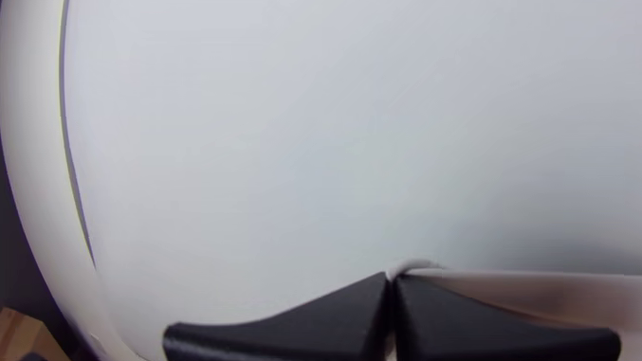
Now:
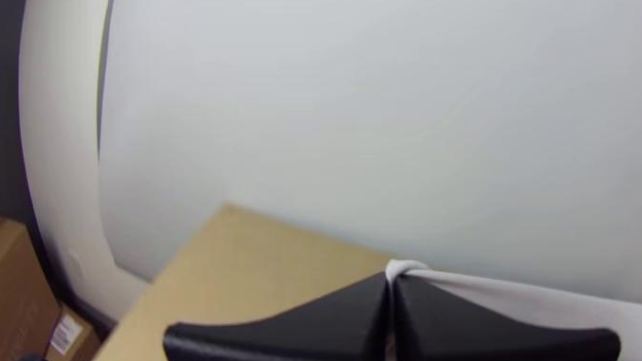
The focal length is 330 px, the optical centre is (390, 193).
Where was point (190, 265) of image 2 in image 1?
out of view
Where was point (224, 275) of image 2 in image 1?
out of view
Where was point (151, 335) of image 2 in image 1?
out of view
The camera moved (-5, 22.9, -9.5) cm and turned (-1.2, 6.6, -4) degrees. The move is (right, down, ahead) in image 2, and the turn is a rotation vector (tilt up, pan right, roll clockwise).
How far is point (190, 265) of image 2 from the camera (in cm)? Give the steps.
In image 1: out of view, so can't triangulate
Depth by eye ≈ 42.8 cm
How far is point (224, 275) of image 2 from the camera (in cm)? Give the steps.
In image 1: out of view, so can't triangulate
Depth by eye ≈ 44.2 cm
